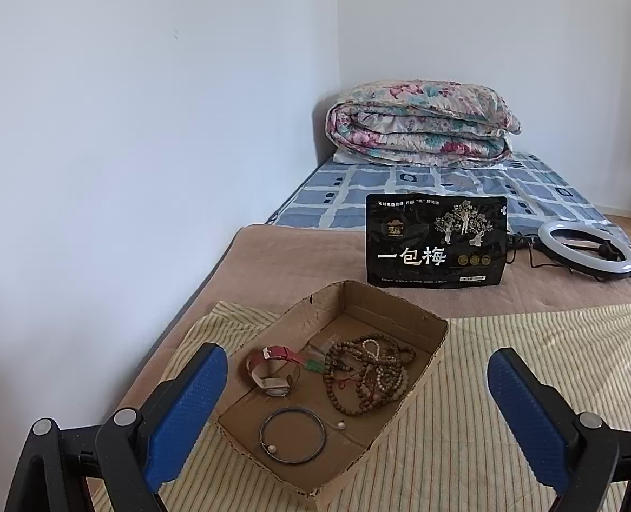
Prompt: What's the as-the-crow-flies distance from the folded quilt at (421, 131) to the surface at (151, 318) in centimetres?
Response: approx. 108.0 cm

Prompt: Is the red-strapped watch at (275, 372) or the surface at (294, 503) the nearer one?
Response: the surface at (294, 503)

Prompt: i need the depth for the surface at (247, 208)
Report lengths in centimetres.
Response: approx. 75.7 cm

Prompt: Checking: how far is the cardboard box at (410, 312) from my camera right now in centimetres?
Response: approx. 39.8 cm

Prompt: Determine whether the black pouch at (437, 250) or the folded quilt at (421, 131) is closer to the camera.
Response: the black pouch

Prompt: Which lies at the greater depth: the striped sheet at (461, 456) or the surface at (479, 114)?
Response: the surface at (479, 114)

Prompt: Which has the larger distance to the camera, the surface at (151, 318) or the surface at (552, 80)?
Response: the surface at (552, 80)

